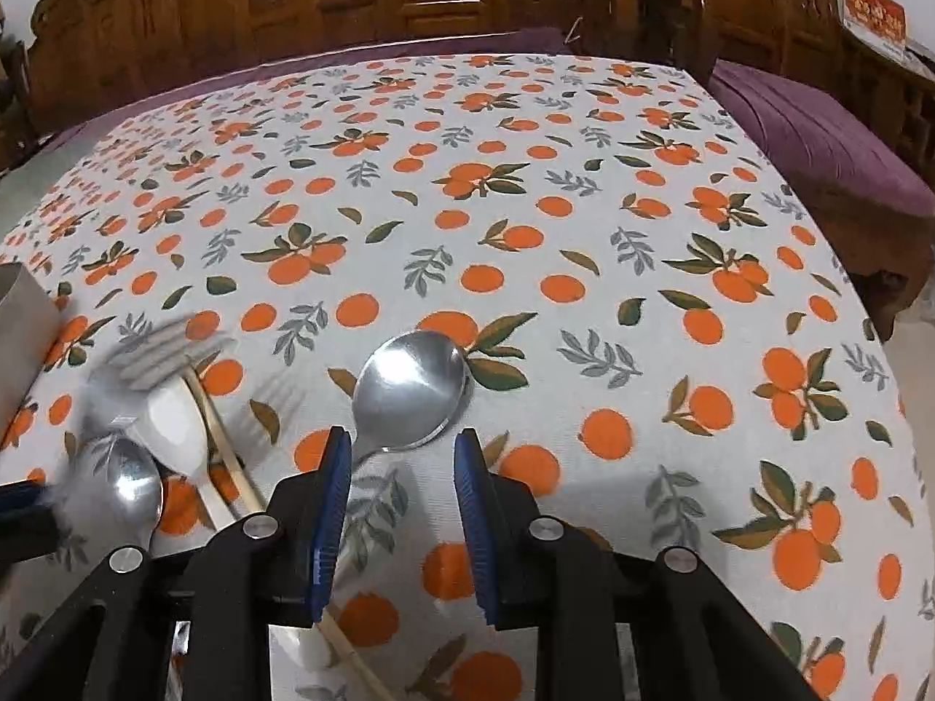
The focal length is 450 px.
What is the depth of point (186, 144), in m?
0.423
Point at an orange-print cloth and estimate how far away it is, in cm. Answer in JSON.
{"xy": [678, 362], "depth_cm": 16.6}
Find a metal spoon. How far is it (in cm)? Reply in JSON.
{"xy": [411, 385], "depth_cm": 16.8}
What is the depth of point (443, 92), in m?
0.387
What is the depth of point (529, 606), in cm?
6.2
